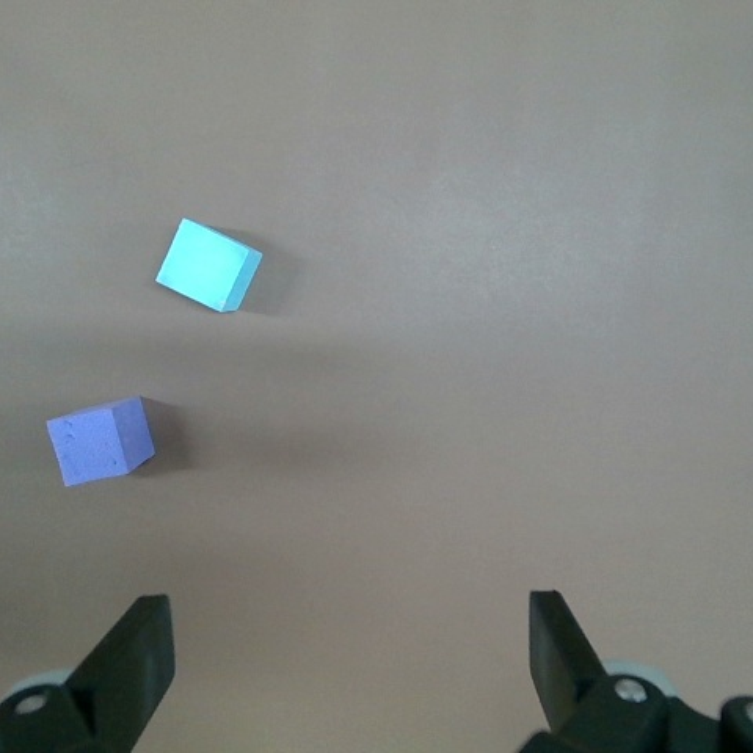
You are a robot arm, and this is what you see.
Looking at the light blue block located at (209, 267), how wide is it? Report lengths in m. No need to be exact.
0.07 m
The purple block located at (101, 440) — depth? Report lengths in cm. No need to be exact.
52 cm
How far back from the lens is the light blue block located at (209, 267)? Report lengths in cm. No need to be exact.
51 cm
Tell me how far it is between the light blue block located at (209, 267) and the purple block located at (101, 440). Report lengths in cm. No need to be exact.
18 cm
